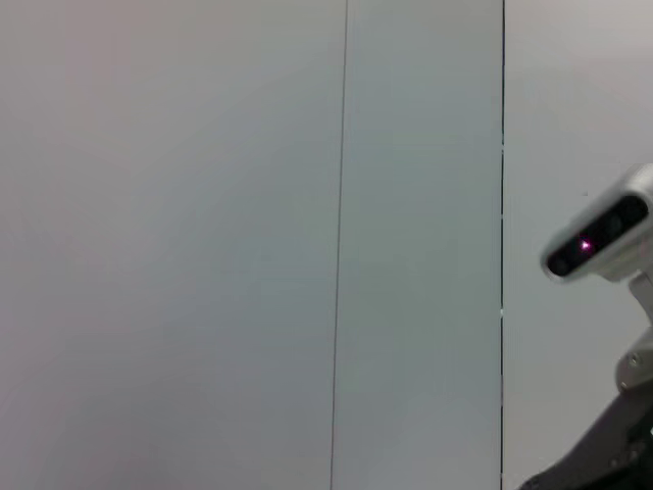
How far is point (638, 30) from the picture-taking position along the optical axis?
767mm

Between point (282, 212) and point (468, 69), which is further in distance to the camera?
point (468, 69)

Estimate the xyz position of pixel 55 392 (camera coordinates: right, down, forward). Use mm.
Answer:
(-160, 88, 380)

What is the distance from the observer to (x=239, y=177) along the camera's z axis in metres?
0.491

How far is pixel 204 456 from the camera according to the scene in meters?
0.454

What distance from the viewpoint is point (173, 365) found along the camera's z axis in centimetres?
44.0

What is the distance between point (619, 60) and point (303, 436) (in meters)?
0.600

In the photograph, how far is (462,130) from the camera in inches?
29.76

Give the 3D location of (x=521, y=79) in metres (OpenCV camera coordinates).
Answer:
(0.269, -0.225, 0.835)

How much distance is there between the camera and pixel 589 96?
2.593 feet

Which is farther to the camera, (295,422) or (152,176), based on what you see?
(295,422)

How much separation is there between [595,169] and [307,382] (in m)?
0.481

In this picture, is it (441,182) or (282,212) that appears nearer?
(282,212)

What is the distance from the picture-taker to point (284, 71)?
0.533 m

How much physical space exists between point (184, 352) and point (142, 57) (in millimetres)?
209

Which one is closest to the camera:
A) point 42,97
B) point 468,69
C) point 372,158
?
point 42,97

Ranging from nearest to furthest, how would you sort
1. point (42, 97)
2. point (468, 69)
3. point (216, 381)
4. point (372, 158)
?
point (42, 97) < point (216, 381) < point (372, 158) < point (468, 69)

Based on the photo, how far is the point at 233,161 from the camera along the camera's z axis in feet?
1.599

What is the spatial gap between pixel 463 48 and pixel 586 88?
0.553 feet

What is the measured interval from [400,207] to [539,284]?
27.1 centimetres

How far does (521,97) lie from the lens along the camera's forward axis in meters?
0.832

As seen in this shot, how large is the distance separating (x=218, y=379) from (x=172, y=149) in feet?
0.568

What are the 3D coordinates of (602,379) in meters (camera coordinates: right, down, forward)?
(0.349, 0.163, 0.775)
